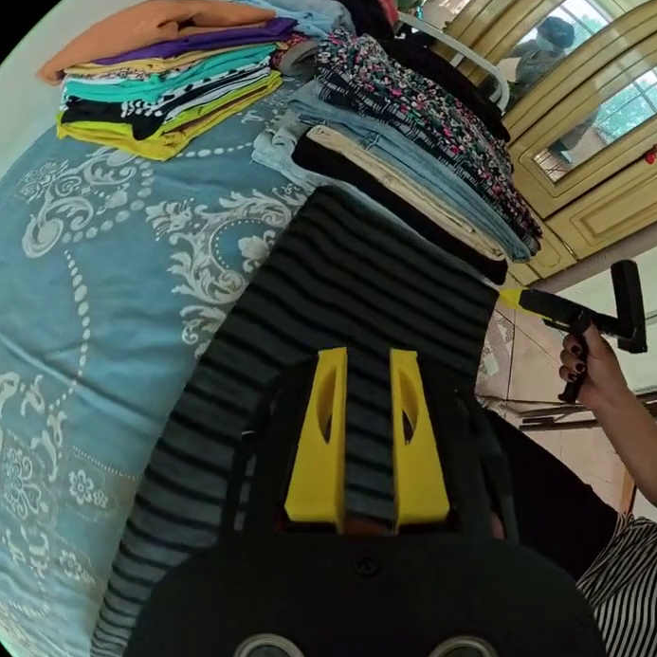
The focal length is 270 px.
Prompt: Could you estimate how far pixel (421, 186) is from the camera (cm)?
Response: Around 37.4 centimetres

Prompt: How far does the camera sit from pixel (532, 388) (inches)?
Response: Around 54.7 inches

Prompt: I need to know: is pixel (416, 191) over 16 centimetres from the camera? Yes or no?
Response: Yes

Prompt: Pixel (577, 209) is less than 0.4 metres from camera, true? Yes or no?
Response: No

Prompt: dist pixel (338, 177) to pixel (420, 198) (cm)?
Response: Around 13.8 centimetres

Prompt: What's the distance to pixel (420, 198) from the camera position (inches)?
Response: Around 15.5 inches

